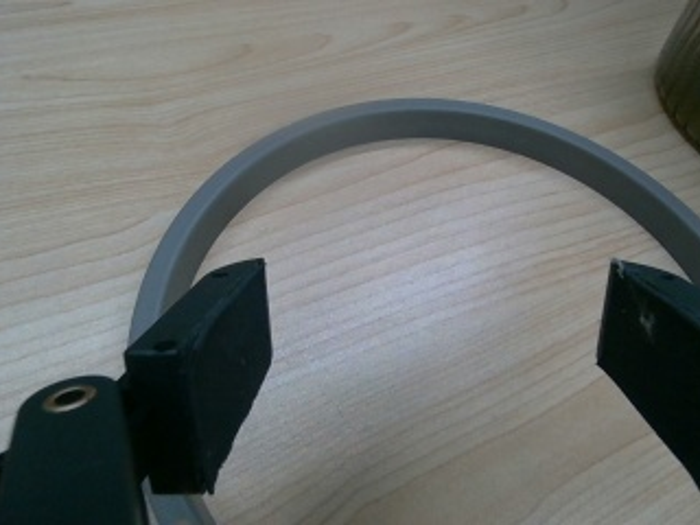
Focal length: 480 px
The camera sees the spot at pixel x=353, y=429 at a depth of 13.9 cm.
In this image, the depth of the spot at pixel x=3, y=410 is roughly 13.8 cm.
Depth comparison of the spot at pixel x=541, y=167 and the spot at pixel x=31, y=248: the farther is the spot at pixel x=541, y=167.
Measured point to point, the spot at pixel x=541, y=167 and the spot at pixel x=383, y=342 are 11.5 cm apart.
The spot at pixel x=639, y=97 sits 24.7 cm from the camera.
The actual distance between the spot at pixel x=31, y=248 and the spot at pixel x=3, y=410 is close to 5.6 cm.
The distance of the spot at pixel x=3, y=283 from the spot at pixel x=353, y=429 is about 12.2 cm.
